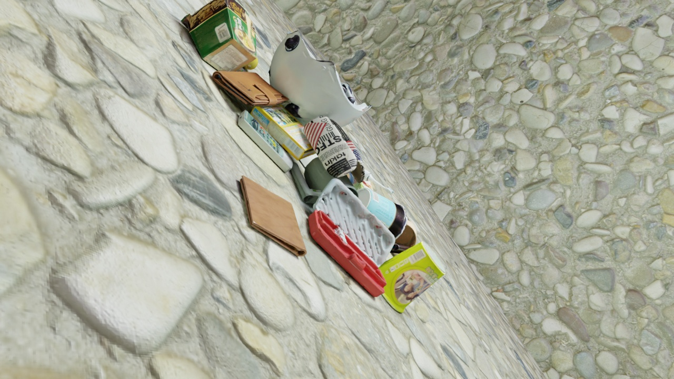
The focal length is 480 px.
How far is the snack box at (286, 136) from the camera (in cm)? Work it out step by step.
Endpoints: (255, 106), (305, 157)
Physical span ≈ 14.5 cm
Span in the image = sqrt((305 - 255)^2 + (157 - 106)^2) = 71 px
Distance = focal length * physical span / span in the image = 480 * 14.5 / 71 = 98.0 cm
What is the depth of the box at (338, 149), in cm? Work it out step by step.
Endpoints: (317, 117), (358, 182)
Physical span ≈ 15.3 cm
Span in the image = sqrt((358 - 317)^2 + (182 - 117)^2) = 77 px
Distance = focal length * physical span / span in the image = 480 * 15.3 / 77 = 95.4 cm
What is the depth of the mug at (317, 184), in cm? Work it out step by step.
Endpoints: (298, 192), (349, 178)
Physical span ≈ 10.6 cm
Span in the image = sqrt((349 - 298)^2 + (192 - 178)^2) = 53 px
Distance = focal length * physical span / span in the image = 480 * 10.6 / 53 = 96.0 cm
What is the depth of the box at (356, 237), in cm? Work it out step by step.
Endpoints: (312, 208), (385, 281)
Physical span ≈ 19.4 cm
Span in the image = sqrt((385 - 312)^2 + (281 - 208)^2) = 103 px
Distance = focal length * physical span / span in the image = 480 * 19.4 / 103 = 90.4 cm
